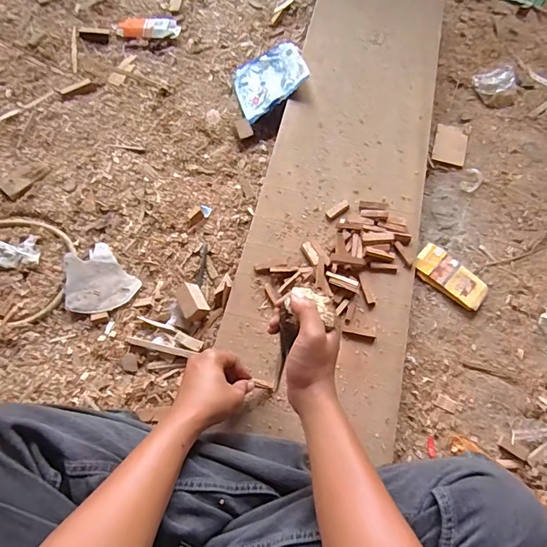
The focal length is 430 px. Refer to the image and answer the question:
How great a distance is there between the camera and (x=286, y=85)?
0.86 metres

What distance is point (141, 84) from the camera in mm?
927

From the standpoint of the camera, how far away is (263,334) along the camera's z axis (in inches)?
25.51

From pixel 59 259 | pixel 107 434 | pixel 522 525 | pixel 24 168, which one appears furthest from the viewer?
pixel 24 168

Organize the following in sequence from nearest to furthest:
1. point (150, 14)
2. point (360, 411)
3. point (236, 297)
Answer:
point (360, 411) < point (236, 297) < point (150, 14)

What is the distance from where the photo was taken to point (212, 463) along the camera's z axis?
1.629ft

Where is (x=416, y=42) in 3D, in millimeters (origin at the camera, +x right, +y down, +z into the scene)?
(299, -486, 902)

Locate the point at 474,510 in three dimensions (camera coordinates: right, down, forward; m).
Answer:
(0.167, 0.198, 0.358)

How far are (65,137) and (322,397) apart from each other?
76.1 centimetres

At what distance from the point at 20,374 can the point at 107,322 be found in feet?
0.49

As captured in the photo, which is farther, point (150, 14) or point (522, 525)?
point (150, 14)

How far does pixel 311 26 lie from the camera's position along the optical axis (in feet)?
3.04

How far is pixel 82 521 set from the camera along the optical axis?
366mm

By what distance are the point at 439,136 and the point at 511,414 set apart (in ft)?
1.75

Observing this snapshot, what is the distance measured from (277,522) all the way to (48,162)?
29.96 inches

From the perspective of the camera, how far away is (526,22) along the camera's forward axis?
3.186 ft

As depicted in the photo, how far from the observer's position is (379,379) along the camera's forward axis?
0.63 metres

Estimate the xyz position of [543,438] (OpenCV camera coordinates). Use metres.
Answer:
(0.393, 0.240, 0.625)

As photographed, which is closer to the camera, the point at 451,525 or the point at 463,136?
the point at 451,525

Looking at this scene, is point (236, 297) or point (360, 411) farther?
point (236, 297)

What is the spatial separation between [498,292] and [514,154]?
30.2cm

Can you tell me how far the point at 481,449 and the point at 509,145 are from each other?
574 mm

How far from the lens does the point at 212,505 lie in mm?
461
